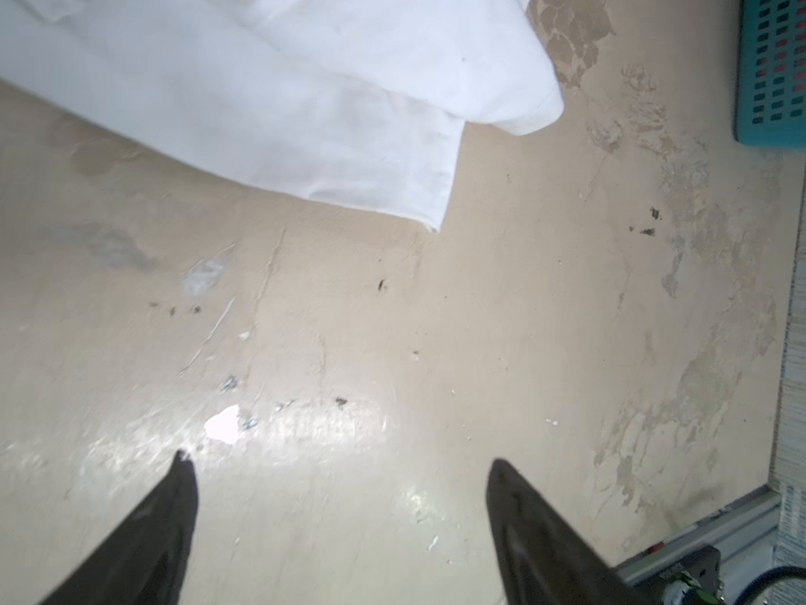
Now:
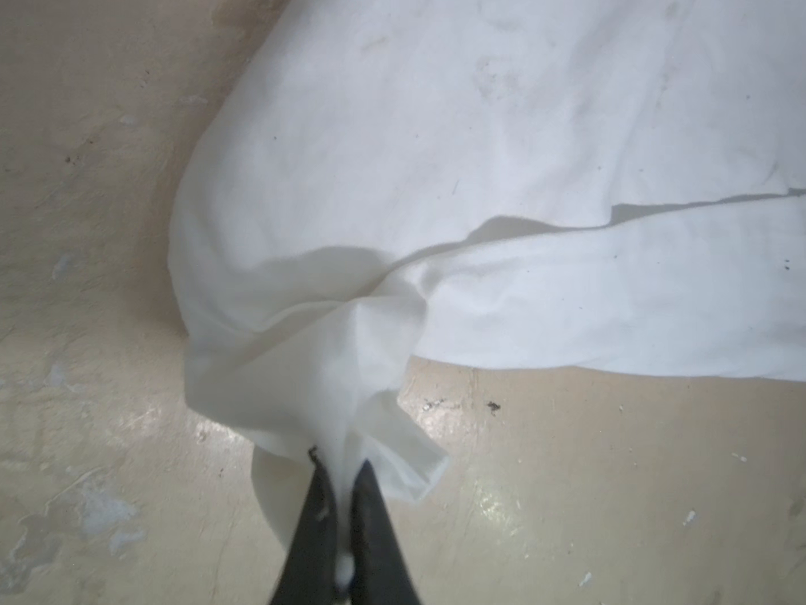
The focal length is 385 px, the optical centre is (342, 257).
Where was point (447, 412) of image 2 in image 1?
[298, 412]
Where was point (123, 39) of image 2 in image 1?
out of view
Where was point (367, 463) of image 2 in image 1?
moved
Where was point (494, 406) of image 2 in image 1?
[341, 402]
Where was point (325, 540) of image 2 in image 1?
on the gripper
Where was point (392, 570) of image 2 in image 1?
on the gripper
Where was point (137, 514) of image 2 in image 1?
out of view
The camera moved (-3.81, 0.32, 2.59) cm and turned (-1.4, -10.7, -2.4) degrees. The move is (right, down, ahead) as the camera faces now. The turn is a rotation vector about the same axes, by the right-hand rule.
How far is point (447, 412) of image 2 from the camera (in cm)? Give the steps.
In image 1: (298, 412)
Lens distortion: small, but non-square pixels can throw off triangulation
Depth ≈ 18.1 cm
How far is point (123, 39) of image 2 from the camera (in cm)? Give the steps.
In image 1: out of view, so can't triangulate
Depth ≈ 13.3 cm
